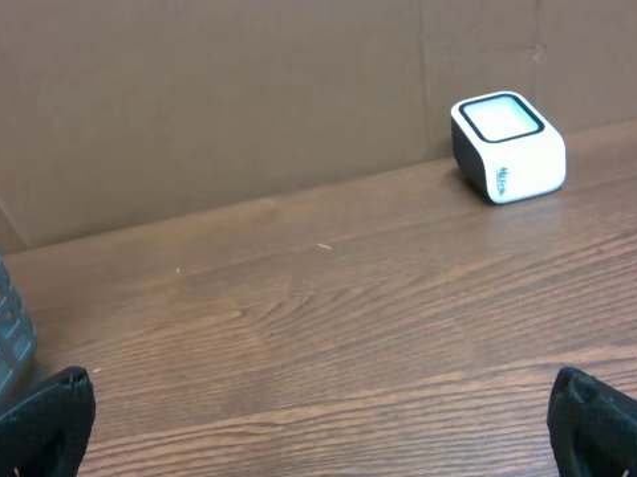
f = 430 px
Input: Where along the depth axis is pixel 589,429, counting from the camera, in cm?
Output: 7.1 centimetres.
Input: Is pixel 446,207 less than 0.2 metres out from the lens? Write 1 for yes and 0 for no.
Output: 0
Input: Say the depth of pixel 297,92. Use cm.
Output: 57.7 centimetres.
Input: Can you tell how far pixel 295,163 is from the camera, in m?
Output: 0.624 metres.
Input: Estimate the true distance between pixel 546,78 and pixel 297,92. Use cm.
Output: 33.3 centimetres.
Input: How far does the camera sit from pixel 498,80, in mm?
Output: 576 millimetres.
